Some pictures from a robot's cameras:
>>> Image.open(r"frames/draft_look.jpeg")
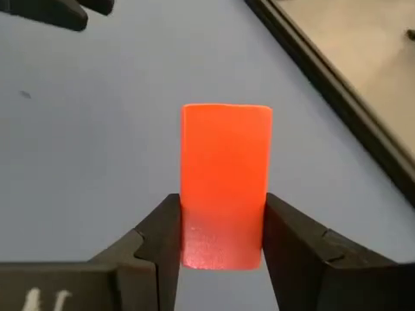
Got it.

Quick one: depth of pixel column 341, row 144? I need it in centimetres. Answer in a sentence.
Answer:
I'd say 25.4 centimeters.
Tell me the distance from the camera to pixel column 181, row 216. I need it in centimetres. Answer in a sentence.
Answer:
The camera is 9.2 centimeters from pixel column 181, row 216.
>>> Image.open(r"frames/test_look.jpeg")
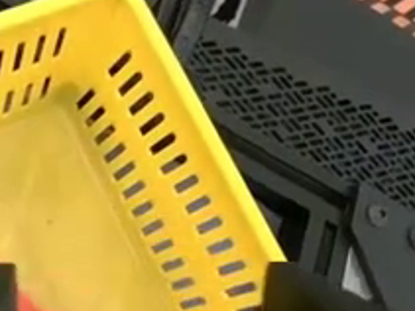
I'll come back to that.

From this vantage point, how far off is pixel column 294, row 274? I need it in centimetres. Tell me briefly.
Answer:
Looks like 10.2 centimeters.
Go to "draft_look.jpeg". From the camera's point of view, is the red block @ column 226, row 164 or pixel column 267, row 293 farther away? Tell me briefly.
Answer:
Looks like pixel column 267, row 293.
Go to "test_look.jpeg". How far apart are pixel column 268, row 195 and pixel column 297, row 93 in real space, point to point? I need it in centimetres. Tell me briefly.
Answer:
Looks like 46.2 centimeters.
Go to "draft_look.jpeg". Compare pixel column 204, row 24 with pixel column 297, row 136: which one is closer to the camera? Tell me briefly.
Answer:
Looks like pixel column 297, row 136.
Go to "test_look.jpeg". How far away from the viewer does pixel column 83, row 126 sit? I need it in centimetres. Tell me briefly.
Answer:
Close to 21.6 centimeters.
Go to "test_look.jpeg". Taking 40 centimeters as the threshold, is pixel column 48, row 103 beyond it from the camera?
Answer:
No
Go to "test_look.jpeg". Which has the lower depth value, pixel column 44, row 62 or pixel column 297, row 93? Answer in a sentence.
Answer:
It looks like pixel column 44, row 62 is nearer.
